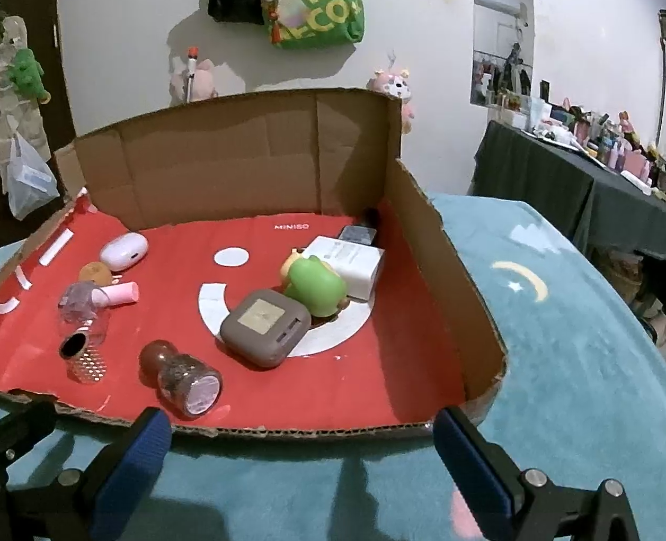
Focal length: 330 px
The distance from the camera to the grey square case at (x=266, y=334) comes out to 7 inches.
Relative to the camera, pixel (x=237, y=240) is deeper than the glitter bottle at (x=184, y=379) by 6 inches.
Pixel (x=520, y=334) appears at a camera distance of 9 inches.
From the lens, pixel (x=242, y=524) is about 4 inches away.
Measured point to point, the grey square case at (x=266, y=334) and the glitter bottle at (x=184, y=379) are 2 inches apart.
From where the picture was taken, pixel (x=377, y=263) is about 9 inches away.
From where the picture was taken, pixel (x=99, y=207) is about 13 inches away.
